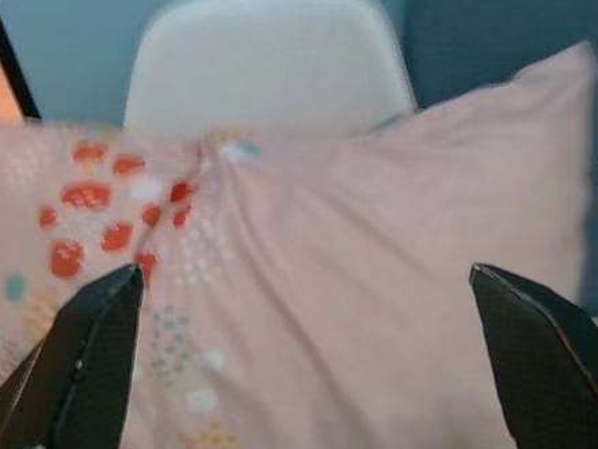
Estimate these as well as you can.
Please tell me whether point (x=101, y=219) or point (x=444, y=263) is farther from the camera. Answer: Point (x=101, y=219) is further.
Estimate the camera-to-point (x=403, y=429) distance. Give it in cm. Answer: Depth: 38.3 cm.
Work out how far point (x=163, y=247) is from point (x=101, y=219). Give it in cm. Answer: Straight line: 8.5 cm.
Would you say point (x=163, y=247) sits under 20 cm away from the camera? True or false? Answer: False
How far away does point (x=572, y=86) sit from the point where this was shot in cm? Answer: Estimated at 43.1 cm.
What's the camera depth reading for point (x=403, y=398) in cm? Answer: It's about 38.1 cm away.
